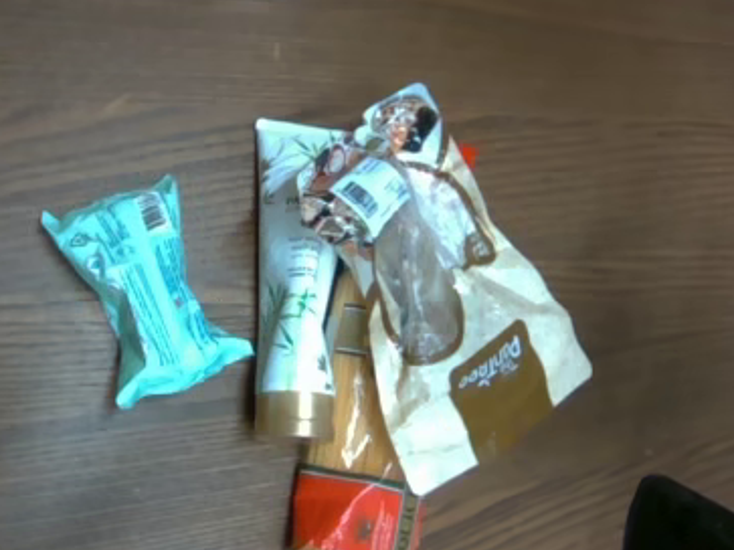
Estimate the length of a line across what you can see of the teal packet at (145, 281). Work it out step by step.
Real size: about 12.0 cm
Edge pixels: (110, 197), (189, 387)
Apparent size = sqrt((189 - 110)^2 + (387 - 197)^2) = 206 px
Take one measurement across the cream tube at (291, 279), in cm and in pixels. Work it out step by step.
Real size: about 4.5 cm
Edge pixels: (259, 279), (331, 281)
Apparent size = sqrt((331 - 259)^2 + (281 - 279)^2) = 72 px
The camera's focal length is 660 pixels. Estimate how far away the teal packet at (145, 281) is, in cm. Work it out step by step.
Distance from the camera = focal length * real size / apparent size = 660 * 12.0 / 206 = 38.4 cm
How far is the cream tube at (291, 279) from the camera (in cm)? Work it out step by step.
Distance from the camera = focal length * real size / apparent size = 660 * 4.5 / 72 = 41.2 cm
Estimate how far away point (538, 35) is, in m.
0.564
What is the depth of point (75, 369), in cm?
38.0
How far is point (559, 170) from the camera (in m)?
0.542
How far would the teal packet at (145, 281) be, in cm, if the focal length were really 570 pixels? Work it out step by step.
Distance from the camera = focal length * real size / apparent size = 570 * 12.0 / 206 = 33.2 cm
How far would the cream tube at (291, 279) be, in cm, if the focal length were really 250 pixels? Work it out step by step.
Distance from the camera = focal length * real size / apparent size = 250 * 4.5 / 72 = 15.6 cm
